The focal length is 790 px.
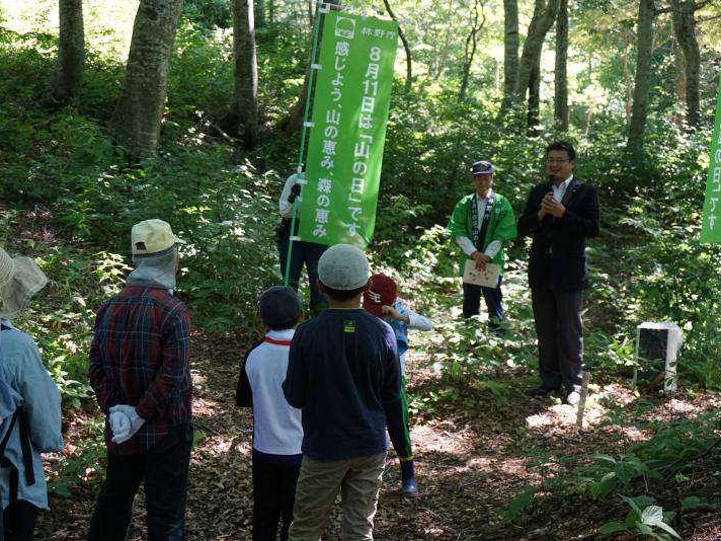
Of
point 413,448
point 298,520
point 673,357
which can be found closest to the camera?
point 298,520

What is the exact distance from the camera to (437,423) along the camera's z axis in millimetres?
6799

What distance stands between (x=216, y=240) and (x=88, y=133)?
328 centimetres

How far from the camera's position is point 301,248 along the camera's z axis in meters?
8.39

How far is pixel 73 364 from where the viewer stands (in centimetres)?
600

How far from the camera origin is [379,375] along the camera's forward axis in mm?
3576

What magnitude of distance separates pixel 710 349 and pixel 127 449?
21.5 feet

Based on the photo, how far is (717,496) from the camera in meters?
3.78

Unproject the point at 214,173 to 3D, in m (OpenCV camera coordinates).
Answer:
(-1.86, -1.23, 10.05)

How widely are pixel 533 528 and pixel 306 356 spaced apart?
182cm

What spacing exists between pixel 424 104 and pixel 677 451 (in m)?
12.3

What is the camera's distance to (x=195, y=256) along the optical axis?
8902mm

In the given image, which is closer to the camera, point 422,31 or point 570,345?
point 570,345

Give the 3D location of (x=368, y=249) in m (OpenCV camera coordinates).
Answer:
(0.11, -0.30, 11.60)

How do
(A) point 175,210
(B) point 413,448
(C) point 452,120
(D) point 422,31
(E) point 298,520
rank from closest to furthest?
(E) point 298,520
(B) point 413,448
(A) point 175,210
(C) point 452,120
(D) point 422,31

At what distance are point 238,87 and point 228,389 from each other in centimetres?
910

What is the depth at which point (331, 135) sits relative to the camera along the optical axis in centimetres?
659

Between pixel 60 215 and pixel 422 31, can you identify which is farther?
pixel 422 31

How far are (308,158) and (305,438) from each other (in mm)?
3559

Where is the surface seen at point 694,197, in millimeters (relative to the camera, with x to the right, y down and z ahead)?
(6035, -1328, 14328)

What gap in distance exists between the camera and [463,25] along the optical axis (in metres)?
42.9

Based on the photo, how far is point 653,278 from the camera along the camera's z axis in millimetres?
9142

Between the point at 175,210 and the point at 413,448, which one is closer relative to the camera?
the point at 413,448
